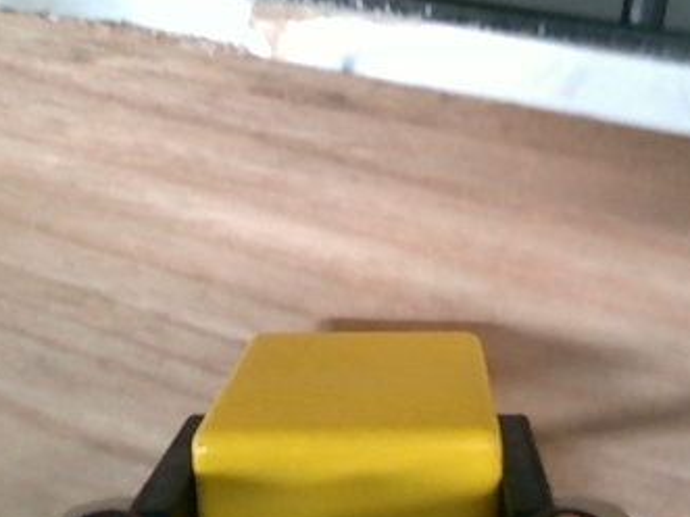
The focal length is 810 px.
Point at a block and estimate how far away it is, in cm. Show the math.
Position in the image: (349, 451)
Endpoints: (199, 505), (497, 505)
Size in pixels = 497 − 199 = 298 px
True size ≈ 4.6 cm
Depth = focal length × true size / size in pixels = 810 × 4.6 / 298 = 12.5 cm
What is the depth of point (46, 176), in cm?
19.6
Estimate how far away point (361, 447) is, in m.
0.124
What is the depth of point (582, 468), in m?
0.183
